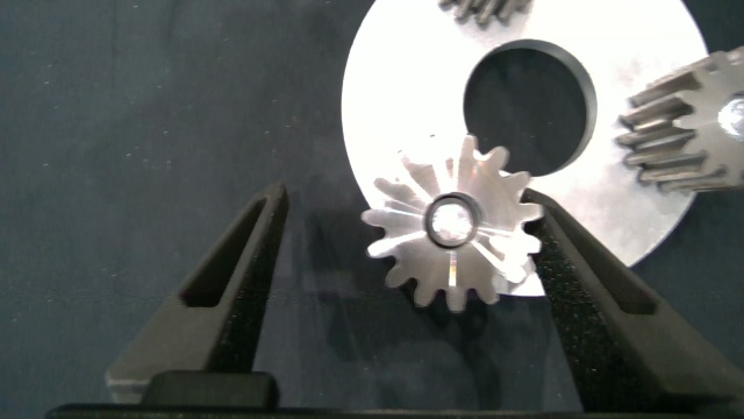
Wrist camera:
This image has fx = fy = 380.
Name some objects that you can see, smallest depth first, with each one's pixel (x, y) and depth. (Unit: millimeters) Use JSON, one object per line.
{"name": "silver metal gear", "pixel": [452, 224], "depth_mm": 102}
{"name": "silver metal gear", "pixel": [687, 133], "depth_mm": 117}

